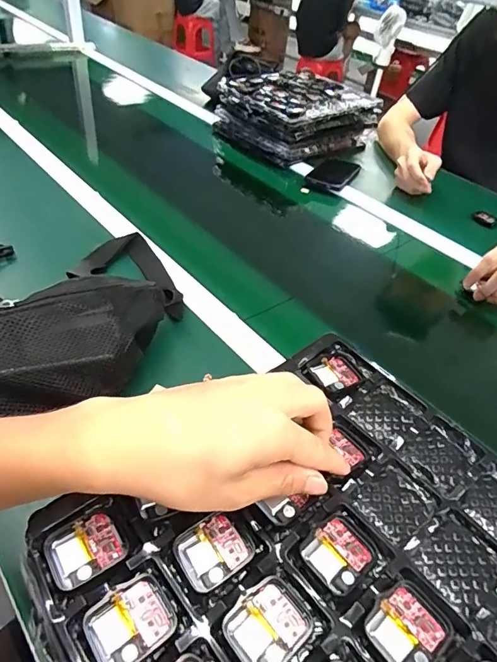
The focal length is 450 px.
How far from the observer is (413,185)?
34.70 inches

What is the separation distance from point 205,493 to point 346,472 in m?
0.11

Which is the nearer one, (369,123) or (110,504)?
(110,504)

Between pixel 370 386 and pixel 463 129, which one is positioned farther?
pixel 463 129

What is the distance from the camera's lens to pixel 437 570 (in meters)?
0.27

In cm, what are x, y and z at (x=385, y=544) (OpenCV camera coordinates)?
(8.5, 13.3, 27.8)

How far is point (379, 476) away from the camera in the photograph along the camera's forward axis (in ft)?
1.03

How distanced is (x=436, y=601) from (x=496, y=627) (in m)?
0.04

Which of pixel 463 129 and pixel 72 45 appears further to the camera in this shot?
pixel 72 45

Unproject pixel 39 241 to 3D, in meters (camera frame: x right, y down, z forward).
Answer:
(-0.446, -0.191, 0.951)

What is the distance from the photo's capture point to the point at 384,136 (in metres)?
1.11

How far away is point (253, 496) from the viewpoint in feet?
0.85

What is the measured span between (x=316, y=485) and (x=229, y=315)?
1.162ft

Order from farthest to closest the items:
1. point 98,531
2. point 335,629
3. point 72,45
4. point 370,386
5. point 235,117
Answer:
1. point 72,45
2. point 235,117
3. point 370,386
4. point 98,531
5. point 335,629

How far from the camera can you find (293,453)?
25.6 centimetres

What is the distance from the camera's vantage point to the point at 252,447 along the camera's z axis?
0.782 ft

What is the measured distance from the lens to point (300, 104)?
942mm

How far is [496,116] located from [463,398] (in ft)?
2.35

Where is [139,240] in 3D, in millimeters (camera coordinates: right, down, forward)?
(-162, -135, 665)

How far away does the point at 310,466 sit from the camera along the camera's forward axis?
27.1 centimetres

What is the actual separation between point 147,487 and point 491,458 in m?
0.25

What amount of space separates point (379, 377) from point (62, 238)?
79.2 centimetres

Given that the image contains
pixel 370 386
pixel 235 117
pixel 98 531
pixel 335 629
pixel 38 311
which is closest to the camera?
pixel 335 629
